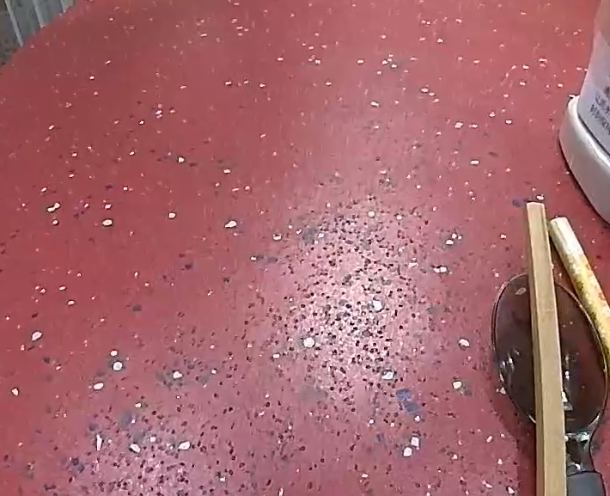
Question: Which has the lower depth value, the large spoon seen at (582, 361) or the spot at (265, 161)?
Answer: Closer: the large spoon seen at (582, 361)

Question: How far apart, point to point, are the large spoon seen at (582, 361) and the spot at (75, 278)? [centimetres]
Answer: Roughly 14.6cm in a straight line.

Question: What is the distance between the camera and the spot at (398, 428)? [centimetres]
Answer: 11.1cm, roughly.

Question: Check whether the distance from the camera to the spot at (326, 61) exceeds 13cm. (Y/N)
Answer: Y

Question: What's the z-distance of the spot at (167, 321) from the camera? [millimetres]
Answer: The camera is 139mm from the spot at (167, 321).

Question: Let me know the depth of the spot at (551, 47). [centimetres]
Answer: Looks like 25.6cm.

